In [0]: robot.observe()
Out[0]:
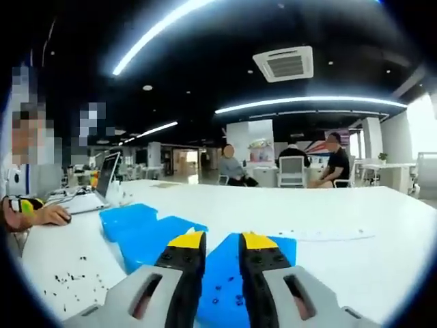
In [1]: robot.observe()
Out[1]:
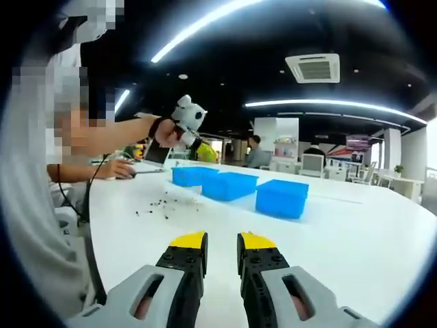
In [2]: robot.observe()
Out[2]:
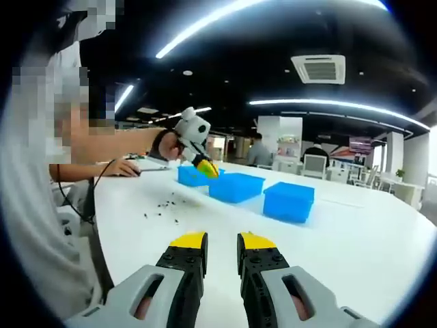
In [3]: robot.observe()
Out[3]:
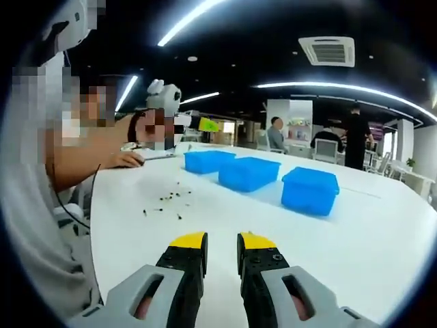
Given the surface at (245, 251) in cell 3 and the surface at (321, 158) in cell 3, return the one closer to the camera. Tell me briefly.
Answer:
The nearer one is the surface at (245, 251) in cell 3.
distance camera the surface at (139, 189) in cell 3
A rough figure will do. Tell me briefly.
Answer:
I'd estimate 0.3 m.
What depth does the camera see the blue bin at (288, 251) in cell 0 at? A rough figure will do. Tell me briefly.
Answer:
That's 0.2 m.
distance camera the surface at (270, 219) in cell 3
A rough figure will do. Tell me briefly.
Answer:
It's 0.2 m away.
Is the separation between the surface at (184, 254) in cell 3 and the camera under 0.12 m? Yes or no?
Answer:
yes
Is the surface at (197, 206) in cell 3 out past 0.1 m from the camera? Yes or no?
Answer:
yes
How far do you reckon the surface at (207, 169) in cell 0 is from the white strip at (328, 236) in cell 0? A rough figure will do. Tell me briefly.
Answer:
approx 4.4 m
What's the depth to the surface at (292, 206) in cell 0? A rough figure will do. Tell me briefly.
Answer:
I'd estimate 0.5 m.
